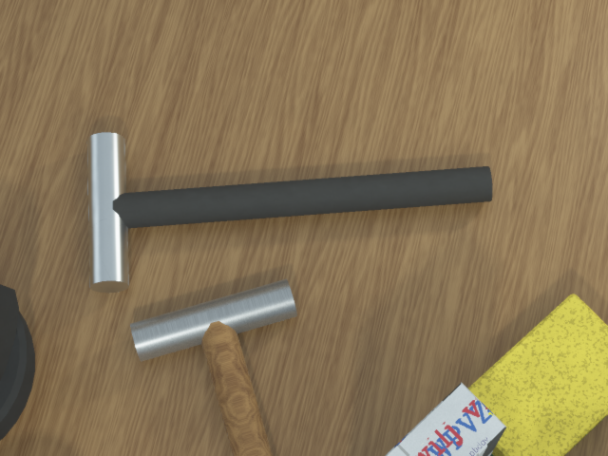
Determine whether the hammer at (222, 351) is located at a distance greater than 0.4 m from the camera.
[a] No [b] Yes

[b]

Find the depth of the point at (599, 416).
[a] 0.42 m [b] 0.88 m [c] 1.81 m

[b]

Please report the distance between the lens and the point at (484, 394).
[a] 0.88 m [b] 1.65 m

[a]

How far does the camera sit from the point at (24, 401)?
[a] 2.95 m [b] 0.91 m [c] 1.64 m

[b]

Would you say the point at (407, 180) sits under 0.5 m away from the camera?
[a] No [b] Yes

[a]

